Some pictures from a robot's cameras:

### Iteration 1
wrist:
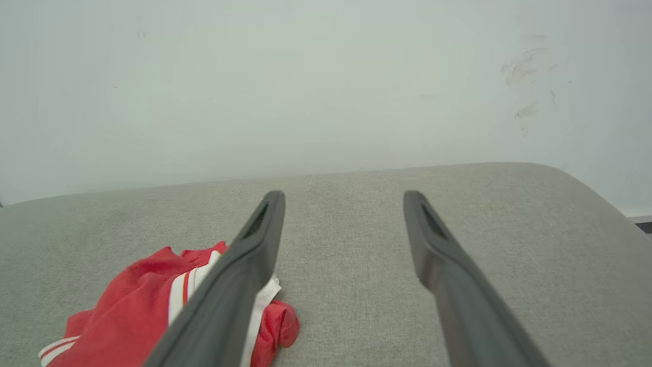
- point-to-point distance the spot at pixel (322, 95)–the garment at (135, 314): 497 millimetres

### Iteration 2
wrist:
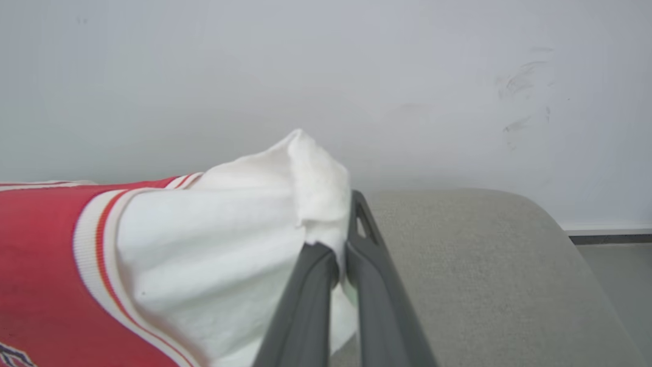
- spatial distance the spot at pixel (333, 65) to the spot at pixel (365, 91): 71 millimetres
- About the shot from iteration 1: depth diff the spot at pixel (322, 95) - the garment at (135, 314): 394 millimetres

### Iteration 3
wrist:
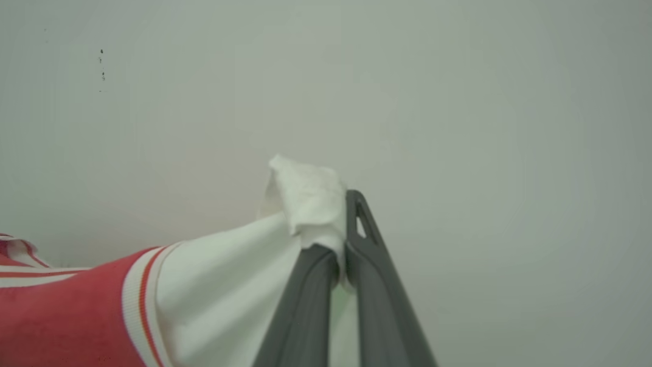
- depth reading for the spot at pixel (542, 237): 280 millimetres
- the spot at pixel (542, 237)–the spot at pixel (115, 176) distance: 472 millimetres
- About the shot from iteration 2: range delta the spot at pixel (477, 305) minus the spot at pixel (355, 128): -261 millimetres
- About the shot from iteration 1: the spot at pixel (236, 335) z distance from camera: 66 millimetres
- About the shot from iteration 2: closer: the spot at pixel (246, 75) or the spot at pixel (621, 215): the spot at pixel (246, 75)
